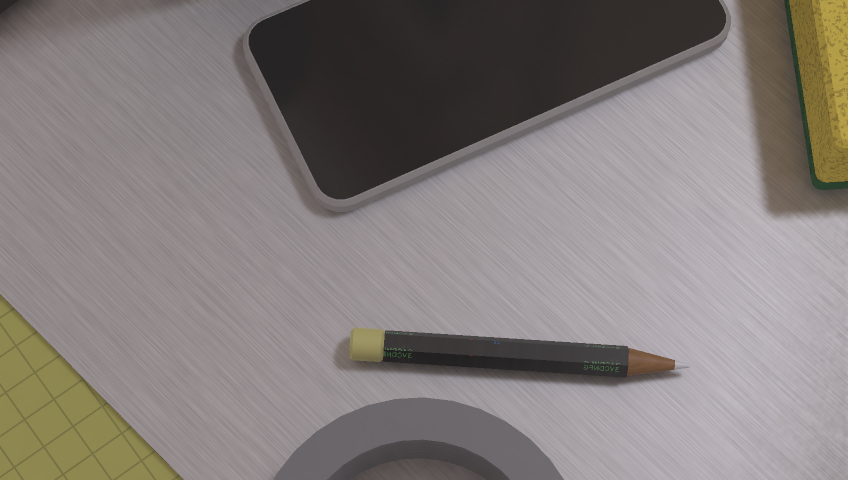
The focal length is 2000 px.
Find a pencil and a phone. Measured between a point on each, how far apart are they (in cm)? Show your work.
Pencil: pixel (504, 353), depth ≈ 64.6 cm
Phone: pixel (451, 77), depth ≈ 68.1 cm
Offset in the image plane ≈ 9.3 cm
Depth offset = 68.1 − 64.6 = 3.5 cm
Straight-line distance = √(offset in the image plane² + depth offset²) = √(9.3² + 3.5²) = 9.9 cm
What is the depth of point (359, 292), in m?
0.663
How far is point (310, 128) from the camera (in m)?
0.674
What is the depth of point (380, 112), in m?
0.677
